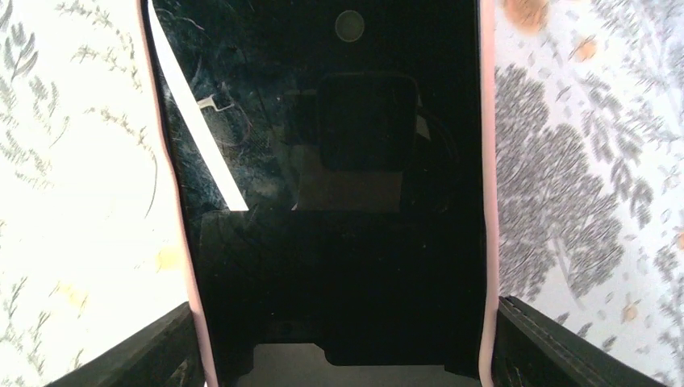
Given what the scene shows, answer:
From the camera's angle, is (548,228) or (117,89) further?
(548,228)

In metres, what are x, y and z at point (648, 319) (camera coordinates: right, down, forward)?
(0.199, 0.080, 0.224)

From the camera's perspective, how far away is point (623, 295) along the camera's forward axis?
0.727ft

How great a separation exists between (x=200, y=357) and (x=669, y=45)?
332mm

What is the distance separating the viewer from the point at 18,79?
16.8cm

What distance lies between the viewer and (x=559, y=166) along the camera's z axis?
0.217 meters

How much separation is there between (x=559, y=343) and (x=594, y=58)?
0.766 feet

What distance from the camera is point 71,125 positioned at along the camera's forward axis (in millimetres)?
171

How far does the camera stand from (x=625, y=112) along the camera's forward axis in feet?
0.746

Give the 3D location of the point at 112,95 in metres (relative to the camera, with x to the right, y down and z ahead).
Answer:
(-0.118, -0.052, 0.175)

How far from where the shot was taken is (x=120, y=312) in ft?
0.564

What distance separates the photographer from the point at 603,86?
225 mm

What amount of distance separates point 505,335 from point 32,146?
218 millimetres

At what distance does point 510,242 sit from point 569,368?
0.159m

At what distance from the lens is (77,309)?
0.554ft

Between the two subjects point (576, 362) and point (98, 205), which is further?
point (98, 205)

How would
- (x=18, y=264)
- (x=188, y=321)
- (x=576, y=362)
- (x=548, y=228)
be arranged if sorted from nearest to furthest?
1. (x=576, y=362)
2. (x=188, y=321)
3. (x=18, y=264)
4. (x=548, y=228)
